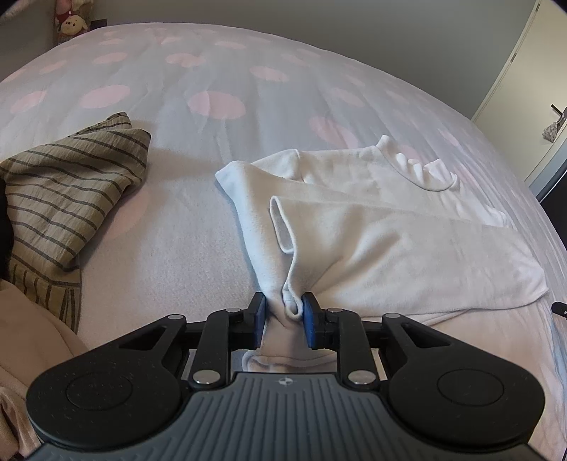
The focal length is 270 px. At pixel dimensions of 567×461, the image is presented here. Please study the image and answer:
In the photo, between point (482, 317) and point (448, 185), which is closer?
point (482, 317)

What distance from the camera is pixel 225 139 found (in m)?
0.241

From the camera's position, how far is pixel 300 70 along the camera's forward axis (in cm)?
46.3

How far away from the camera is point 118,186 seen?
0.508 ft

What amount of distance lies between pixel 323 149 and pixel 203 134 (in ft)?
0.430

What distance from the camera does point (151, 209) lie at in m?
0.172

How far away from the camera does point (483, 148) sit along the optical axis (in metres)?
0.674

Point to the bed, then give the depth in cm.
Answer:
(212, 220), 18.3 cm

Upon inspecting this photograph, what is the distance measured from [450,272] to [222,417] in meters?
0.257

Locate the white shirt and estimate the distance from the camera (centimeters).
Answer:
[372, 248], 19.5 centimeters

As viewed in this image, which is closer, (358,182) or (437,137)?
(358,182)

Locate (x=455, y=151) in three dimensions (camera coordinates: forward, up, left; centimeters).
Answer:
(48.1, 19.4, -38.3)

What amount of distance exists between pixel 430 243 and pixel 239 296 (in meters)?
0.199

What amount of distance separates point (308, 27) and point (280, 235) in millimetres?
1656

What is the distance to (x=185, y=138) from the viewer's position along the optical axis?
0.745ft

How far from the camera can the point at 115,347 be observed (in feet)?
0.205

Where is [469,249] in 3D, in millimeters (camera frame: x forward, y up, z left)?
(267, -14, -225)

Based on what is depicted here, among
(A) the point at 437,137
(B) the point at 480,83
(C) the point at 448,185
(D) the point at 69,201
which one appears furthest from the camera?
(B) the point at 480,83

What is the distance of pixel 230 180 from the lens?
7.48 inches
